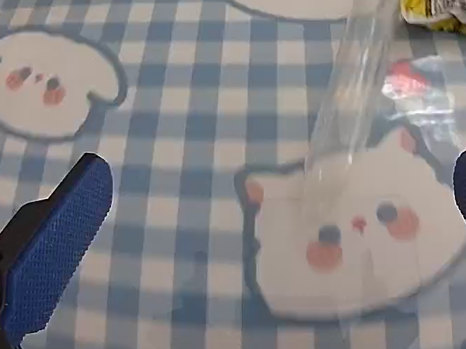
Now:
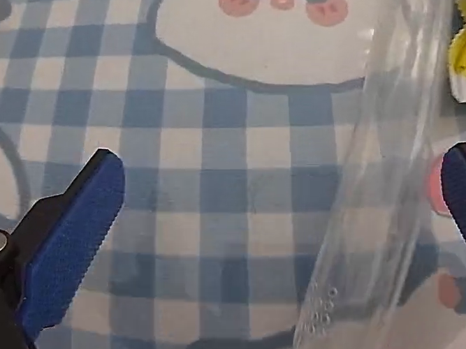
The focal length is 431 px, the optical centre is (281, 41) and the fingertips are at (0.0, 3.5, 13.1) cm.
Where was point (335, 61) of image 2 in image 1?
[332, 7]
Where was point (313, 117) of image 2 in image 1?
[318, 37]
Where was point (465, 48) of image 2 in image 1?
out of view
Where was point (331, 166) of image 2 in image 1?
[329, 63]
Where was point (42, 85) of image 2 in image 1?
[137, 19]
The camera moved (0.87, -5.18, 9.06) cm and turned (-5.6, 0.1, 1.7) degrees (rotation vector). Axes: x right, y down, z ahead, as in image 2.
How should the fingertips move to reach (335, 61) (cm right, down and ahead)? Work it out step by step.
Same point in image 1: (332, 7)
Lens distortion: small
With the camera's turn undone = (332, 7) rotated by (5.6, -0.1, -1.7) degrees = (330, -37)
Disparity in y = -37 - 61 = -98 px
Pixels from centre = -37 - 41 = -78 px
Depth = (focal length × move down - pixels from centre × move ahead) / disparity = (431 × (-5.18) - (-78) × 9.06) / (-98) = (-2232.58 - (-706.68)) / (-98) = -1525.9 / (-98) = 15.6 cm
Right of the camera = (x - centre x) × depth / focal length = (335 - 281) × 15.6 / 431 = 2.0 cm
Down from the camera = (y - centre y) × depth / focal length = (61 - 41) × 15.6 / 431 = 0.7 cm
Offset = (right, down, depth) - fingertips = (2.0, 0.7, 15.6) - (0.0, 3.5, 13.1) = (2.0, -2.8, 2.5) cm
Would the fingertips close on that exact spot? no
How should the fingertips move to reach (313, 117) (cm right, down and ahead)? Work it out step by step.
Same point in image 1: (318, 37)
Lens distortion: small
With the camera's turn undone = (318, 37) rotated by (5.6, -0.1, -1.7) degrees = (317, -6)
Disparity in y = -6 - 117 = -123 px
Pixels from centre = -6 - 41 = -47 px
Depth = (focal length × move down - pixels from centre × move ahead) / disparity = (431 × (-5.18) - (-47) × 9.06) / (-123) = (-2232.58 - (-425.82)) / (-123) = -1806.76 / (-123) = 14.7 cm
Right of the camera = (x - centre x) × depth / focal length = (313 - 281) × 14.7 / 431 = 1.1 cm
Down from the camera = (y - centre y) × depth / focal length = (117 - 41) × 14.7 / 431 = 2.6 cm
Offset = (right, down, depth) - fingertips = (1.1, 2.6, 14.7) - (0.0, 3.5, 13.1) = (1.1, -0.9, 1.6) cm
Would the fingertips close on that exact spot? no
